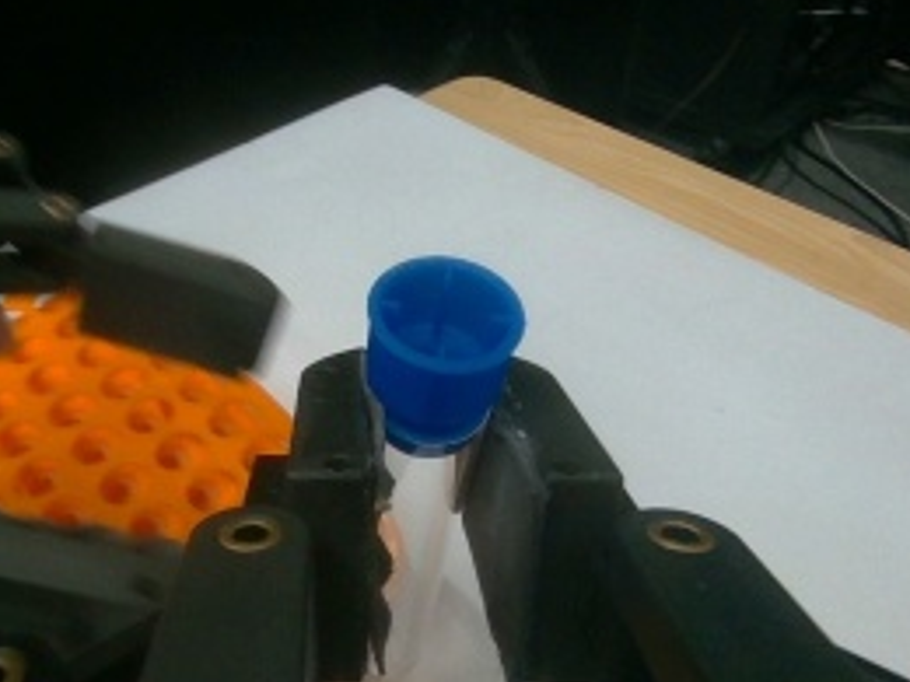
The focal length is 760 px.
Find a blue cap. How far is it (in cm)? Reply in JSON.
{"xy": [446, 320], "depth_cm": 7.4}
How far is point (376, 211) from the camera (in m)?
0.456
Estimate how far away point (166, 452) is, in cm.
27.3
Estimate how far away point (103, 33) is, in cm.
105.2
